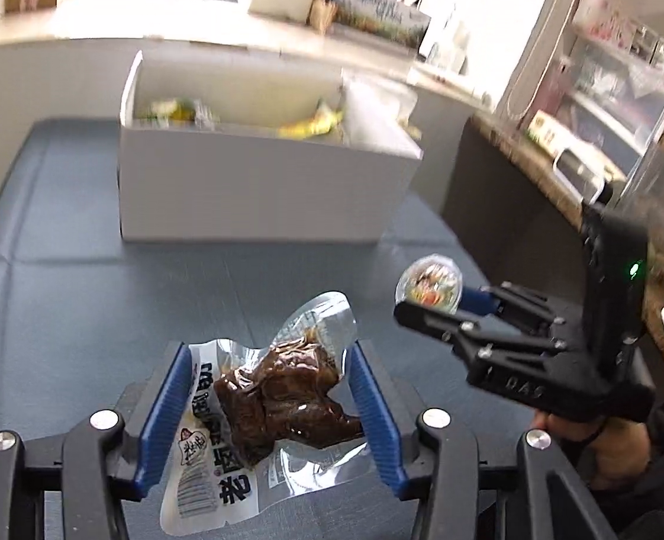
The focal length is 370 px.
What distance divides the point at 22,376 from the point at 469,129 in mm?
897

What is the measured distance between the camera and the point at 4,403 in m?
0.159

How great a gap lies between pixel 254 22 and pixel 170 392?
2.535 ft

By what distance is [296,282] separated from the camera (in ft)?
1.122

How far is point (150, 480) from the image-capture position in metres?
0.064

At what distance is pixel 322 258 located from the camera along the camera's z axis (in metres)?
0.379

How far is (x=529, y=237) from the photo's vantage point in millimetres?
1142

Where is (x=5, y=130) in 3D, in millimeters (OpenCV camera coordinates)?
(-485, -212, 351)

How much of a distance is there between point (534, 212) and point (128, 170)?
4.039 feet

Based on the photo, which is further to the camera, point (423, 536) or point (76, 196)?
point (76, 196)

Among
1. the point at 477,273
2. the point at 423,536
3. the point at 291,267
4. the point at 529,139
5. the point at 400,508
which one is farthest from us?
the point at 529,139

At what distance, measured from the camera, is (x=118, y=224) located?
0.308 m

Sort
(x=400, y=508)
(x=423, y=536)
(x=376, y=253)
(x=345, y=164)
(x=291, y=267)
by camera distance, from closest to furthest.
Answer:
(x=423, y=536) → (x=400, y=508) → (x=345, y=164) → (x=291, y=267) → (x=376, y=253)

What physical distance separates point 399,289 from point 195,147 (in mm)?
188

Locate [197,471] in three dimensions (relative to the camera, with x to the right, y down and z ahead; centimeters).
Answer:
(-4.0, 6.5, 9.7)

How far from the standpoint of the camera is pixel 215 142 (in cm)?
26.2

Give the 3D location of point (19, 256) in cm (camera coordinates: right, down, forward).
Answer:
(-27.4, -0.9, 23.4)

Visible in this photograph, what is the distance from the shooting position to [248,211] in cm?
33.0

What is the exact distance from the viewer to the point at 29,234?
0.831 ft

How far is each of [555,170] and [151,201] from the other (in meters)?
0.727

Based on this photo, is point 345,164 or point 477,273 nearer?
point 345,164

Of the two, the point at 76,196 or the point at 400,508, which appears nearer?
the point at 400,508

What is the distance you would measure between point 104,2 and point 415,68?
75.8 cm
